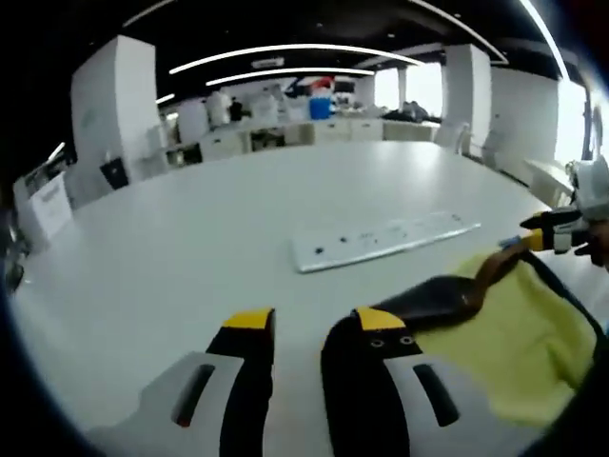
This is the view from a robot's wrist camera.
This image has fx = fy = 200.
**What's the range from the camera to the point at (445, 173)? Reply in plain English.**
It's about 446 mm away.

**Give the depth of the point at (190, 302) relative to the camera. Reply in plain English.**
Somewhere near 168 mm.

**I want the depth gap: how far behind the point at (239, 199) is the point at (188, 131)? Reply in plain English.**
Just about 1218 mm.

